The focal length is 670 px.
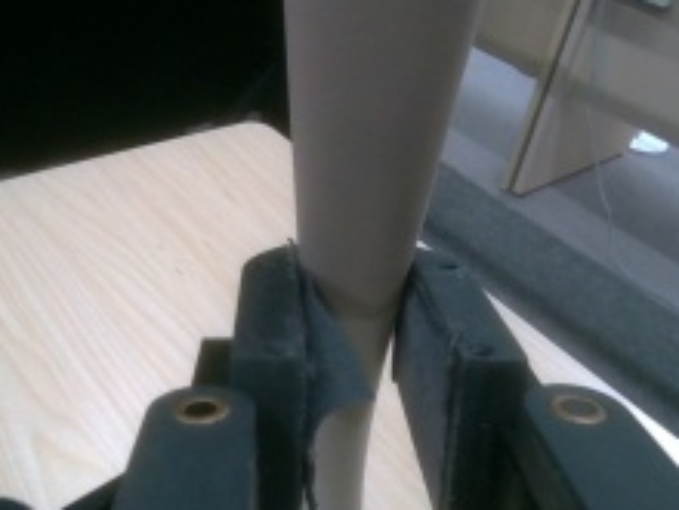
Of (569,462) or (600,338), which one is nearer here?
(569,462)

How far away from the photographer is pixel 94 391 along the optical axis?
431 millimetres

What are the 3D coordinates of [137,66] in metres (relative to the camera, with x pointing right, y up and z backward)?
(-0.215, 0.200, -0.695)

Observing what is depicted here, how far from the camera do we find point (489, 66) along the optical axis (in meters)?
2.708

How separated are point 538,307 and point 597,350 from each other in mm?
164

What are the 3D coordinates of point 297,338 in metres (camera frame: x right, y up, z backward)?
(-0.005, -0.010, -0.080)

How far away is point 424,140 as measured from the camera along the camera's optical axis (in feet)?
0.253

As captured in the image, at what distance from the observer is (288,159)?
698 mm

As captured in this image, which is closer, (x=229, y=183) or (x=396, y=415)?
(x=396, y=415)

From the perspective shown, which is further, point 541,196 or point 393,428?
point 541,196

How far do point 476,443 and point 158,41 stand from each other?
69.8cm

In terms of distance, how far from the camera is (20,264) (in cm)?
51.5

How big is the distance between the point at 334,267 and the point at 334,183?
14mm

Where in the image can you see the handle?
(368, 131)

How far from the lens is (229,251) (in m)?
0.566

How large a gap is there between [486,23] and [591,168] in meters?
0.595

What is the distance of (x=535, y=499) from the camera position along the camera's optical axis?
0.233ft

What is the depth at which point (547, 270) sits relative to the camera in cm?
173.7
